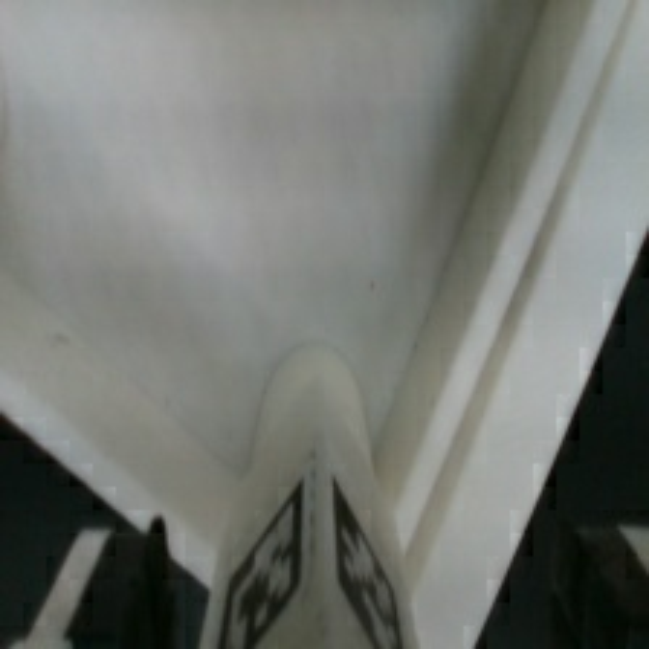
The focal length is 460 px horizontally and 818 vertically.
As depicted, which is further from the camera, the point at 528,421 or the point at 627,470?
the point at 627,470

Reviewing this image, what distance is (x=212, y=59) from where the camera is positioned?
12.4cm

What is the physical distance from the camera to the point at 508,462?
11.6 cm

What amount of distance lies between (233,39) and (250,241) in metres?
0.03

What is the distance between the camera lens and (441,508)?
11.8cm

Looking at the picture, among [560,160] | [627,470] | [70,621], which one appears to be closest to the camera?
[70,621]

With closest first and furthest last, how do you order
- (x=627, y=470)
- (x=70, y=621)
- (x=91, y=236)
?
1. (x=70, y=621)
2. (x=91, y=236)
3. (x=627, y=470)

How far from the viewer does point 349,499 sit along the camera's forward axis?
0.285ft

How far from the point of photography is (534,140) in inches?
4.15

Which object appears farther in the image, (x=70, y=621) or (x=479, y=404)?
(x=479, y=404)

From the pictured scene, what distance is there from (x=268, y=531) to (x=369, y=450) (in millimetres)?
59

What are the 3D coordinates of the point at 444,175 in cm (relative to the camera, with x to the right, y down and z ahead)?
(3.3, -2.3, 13.2)

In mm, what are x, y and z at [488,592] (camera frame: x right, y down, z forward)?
(42, 41, 121)

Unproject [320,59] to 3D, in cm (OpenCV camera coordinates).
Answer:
(-0.2, -4.0, 12.5)

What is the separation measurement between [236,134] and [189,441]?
0.05 m

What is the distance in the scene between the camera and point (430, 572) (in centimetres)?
12.1

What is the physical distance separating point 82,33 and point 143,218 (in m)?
0.03

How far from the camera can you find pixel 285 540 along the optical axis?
80mm

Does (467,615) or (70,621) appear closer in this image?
(70,621)

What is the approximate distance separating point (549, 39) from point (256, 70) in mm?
74

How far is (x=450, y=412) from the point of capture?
4.50 inches

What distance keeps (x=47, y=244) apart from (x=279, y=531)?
9.1cm

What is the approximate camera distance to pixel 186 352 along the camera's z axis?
137 millimetres
